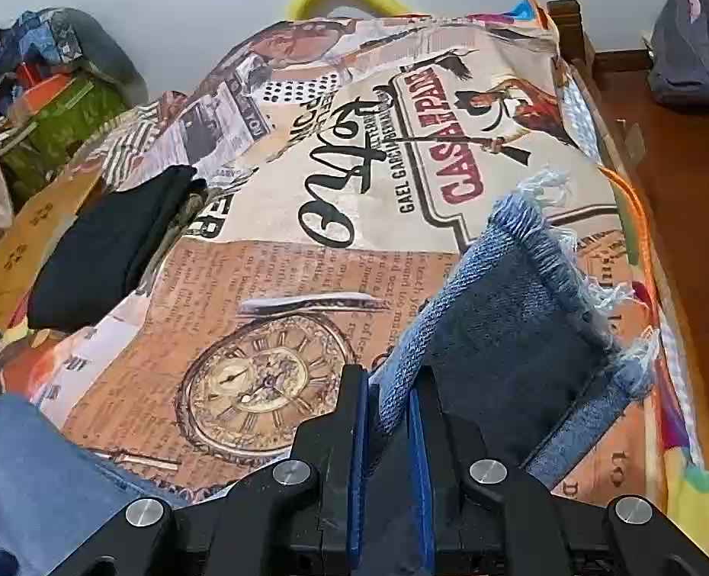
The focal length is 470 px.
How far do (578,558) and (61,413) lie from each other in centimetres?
40.0

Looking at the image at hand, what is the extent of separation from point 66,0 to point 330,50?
1541 millimetres

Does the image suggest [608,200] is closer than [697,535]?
No

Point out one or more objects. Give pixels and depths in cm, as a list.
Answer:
- grey bag [696,52]: 99.2 cm
- frayed leg hem [546,253]: 10.9 cm
- newspaper-print cover [273,296]: 40.3 cm
- jeans [6,471]: 28.9 cm

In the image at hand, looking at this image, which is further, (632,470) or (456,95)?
(456,95)

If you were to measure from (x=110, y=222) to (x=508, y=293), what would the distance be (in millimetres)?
593

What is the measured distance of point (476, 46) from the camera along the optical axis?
553 mm

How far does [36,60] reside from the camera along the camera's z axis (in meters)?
1.36

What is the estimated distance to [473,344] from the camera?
0.11 meters

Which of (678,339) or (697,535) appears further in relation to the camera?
(678,339)

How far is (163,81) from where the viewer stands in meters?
1.69

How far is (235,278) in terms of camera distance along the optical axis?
1.389 feet

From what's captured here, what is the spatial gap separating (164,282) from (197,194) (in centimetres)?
20.1

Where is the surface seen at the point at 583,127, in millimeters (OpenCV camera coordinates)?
(324, -226, 585)

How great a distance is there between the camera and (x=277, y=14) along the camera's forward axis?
1.44 m

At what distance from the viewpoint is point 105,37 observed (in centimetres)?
147.4

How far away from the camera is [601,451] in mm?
249

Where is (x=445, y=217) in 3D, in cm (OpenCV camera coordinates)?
(7.9, -6.2, 40.3)
